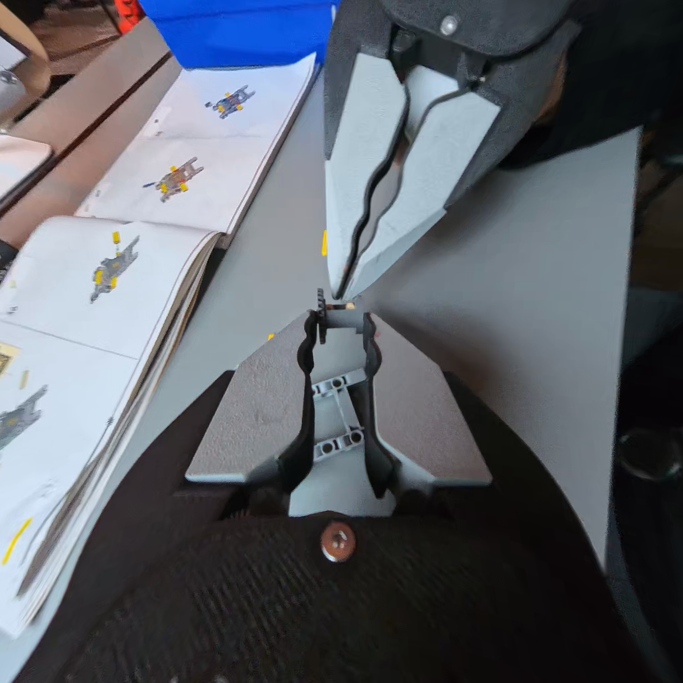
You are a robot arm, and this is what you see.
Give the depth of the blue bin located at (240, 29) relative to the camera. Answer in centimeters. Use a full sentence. Measured from the camera, the blue bin located at (240, 29) is 33.1 centimeters away.
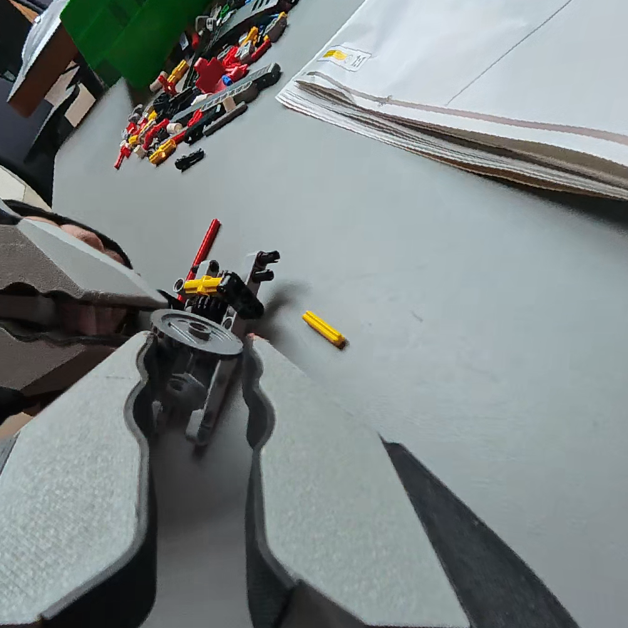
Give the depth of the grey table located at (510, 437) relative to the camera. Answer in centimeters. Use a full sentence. Measured from the camera, the grey table located at (510, 437) is 13.8 centimeters away.
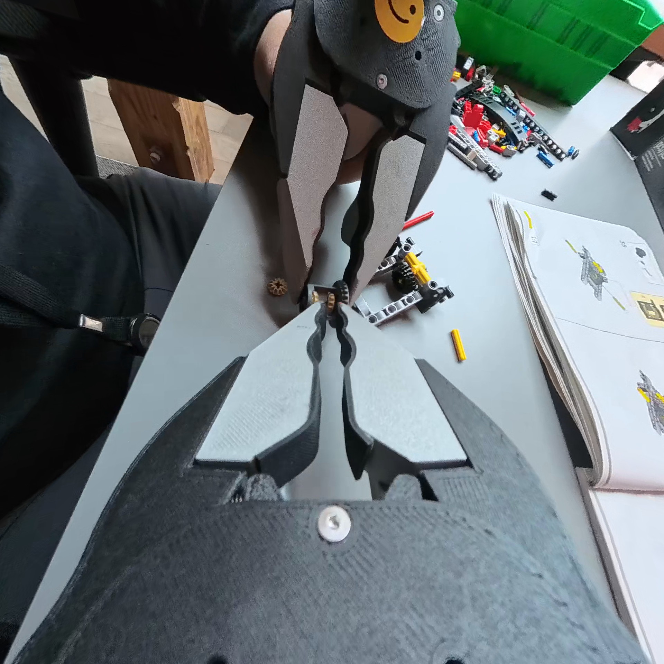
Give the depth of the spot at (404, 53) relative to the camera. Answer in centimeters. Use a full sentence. Measured from the camera, the spot at (404, 53) is 13.2 centimeters away.
